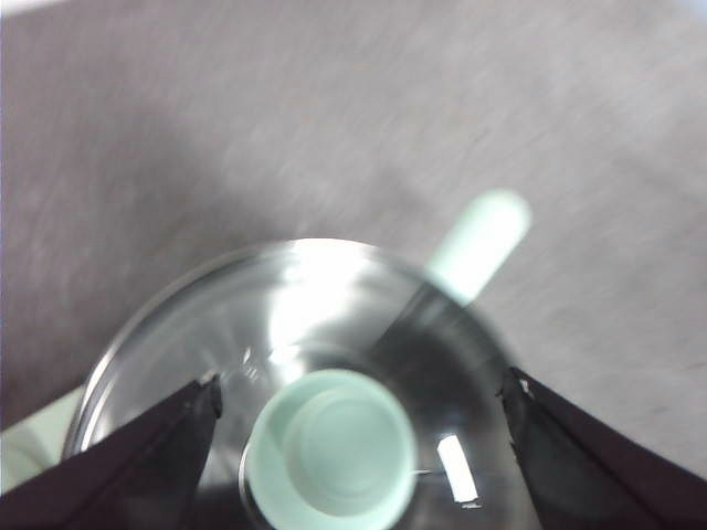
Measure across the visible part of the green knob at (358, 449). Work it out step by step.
True size ≈ 4.8 cm
Edge pixels: (249, 449), (417, 449)
Apparent size = 417 - 249 = 168 px
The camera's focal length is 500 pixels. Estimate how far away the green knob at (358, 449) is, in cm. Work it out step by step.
Depth = focal length * true size / apparent size = 500 * 4.8 / 168 = 14.3 cm
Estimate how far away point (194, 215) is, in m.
0.349
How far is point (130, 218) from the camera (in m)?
0.340
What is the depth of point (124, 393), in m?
0.168
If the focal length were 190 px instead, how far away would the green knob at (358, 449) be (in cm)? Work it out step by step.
Depth = focal length * true size / apparent size = 190 * 4.8 / 168 = 5.4 cm
